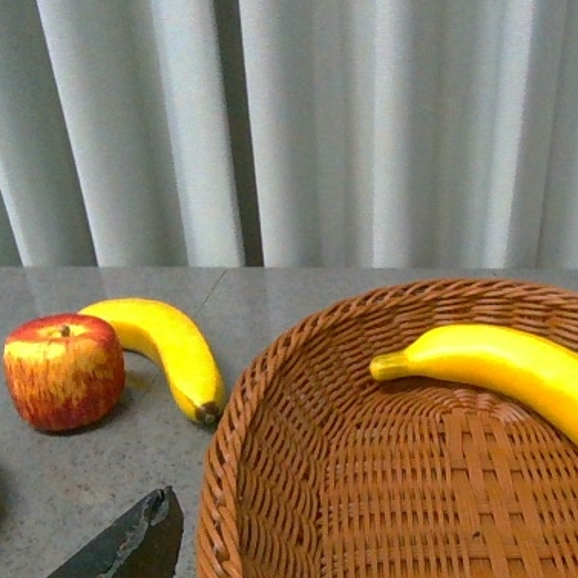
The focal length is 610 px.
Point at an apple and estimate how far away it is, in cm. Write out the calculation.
Pixel: (63, 359)
Endpoints: (51, 315), (79, 426)
Size in pixels = √((79 − 51)² + (426 − 315)²) = 114 px
True size ≈ 7.2 cm
Distance = focal length × true size ÷ size in pixels = 610 × 7.2 ÷ 114 = 38.5 cm
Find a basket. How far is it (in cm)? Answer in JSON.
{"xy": [417, 555], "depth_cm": 27.7}
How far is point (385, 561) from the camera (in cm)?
27.4
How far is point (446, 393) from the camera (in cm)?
38.8
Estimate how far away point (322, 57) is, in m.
0.557
